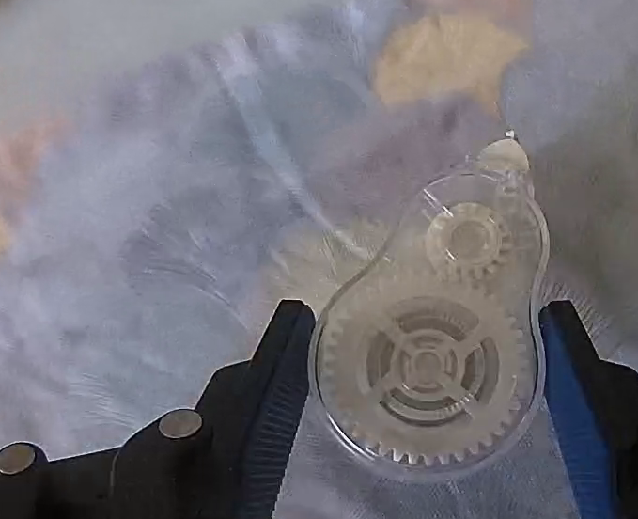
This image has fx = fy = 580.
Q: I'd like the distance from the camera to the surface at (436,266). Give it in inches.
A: It's about 4.8 in away.
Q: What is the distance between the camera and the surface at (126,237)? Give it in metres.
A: Its depth is about 0.173 m.
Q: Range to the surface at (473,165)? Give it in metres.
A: The depth is 0.134 m.
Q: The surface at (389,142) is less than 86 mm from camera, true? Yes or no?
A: no
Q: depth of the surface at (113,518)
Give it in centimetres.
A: Roughly 6.6 cm.
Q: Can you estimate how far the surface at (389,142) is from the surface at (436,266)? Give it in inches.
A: They're about 2.6 in apart.
